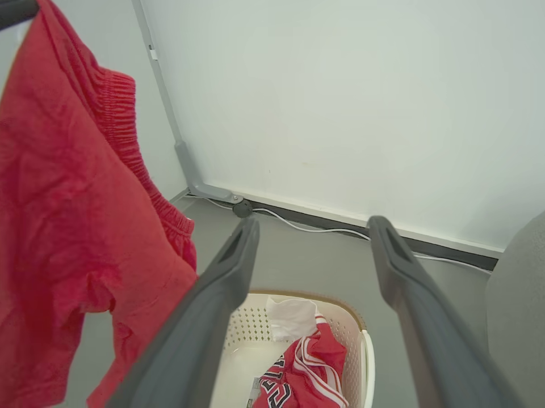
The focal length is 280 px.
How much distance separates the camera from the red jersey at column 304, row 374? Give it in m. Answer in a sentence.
The range from the camera to the red jersey at column 304, row 374 is 0.426 m.
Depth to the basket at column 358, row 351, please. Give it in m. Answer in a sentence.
The basket at column 358, row 351 sits 0.392 m from the camera.
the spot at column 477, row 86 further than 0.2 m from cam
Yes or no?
yes
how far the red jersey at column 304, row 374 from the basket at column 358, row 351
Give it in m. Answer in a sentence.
Between the red jersey at column 304, row 374 and the basket at column 358, row 351, the distance is 0.095 m.
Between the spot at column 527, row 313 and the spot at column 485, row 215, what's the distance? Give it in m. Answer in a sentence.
The actual distance between the spot at column 527, row 313 and the spot at column 485, row 215 is close to 0.301 m.
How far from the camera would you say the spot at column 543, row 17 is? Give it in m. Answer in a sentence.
The estimated depth of the spot at column 543, row 17 from the camera is 0.342 m.
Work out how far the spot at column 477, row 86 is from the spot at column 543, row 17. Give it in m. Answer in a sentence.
The actual distance between the spot at column 477, row 86 and the spot at column 543, row 17 is close to 0.120 m.
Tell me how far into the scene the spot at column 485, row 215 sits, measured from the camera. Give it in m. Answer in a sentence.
The distance from the camera to the spot at column 485, row 215 is 0.538 m.
